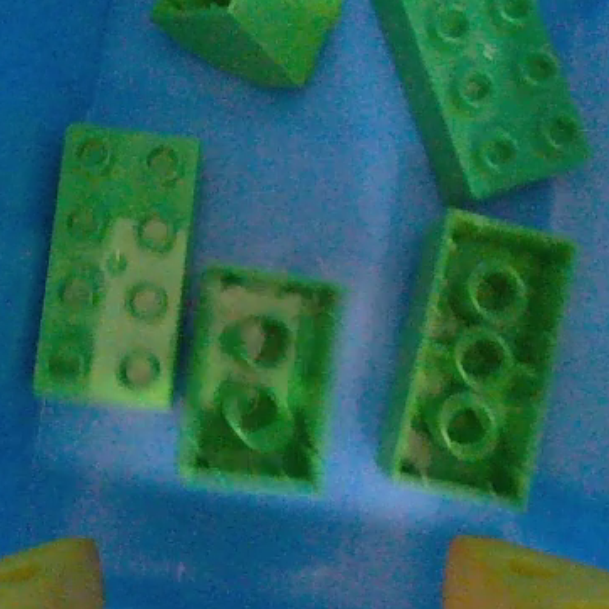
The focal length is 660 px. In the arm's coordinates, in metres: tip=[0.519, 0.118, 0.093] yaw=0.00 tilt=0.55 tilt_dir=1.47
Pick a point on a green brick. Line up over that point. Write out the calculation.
Green brick: at (493, 110)
Spot straight below the gripper: (252, 486)
Offset right in the picture ≈ 0.057 m
Offset up in the picture ≈ 0.092 m
Picture right, in the arm's axes = (cos(yaw), sin(yaw)) = (cos(0.00), sin(0.00)) = (1.000, 0.000)
Picture up, in the arm's axes = (-sin(yaw), cos(yaw)) = (0.000, 1.000)
Move = offset right * picture right + offset up * picture up = 0.057 * (1.000, 0.000) + 0.092 * (0.000, 1.000) = (0.057, 0.092) m
Target = tip + move = (0.519, 0.118) + (0.057, 0.092) = (0.576, 0.210) m
Distance to move = sqrt(0.057^2 + 0.092^2) = 0.108 m
Lined up before the move (within 0.02 m)? 0.108 >= 0.02, so no
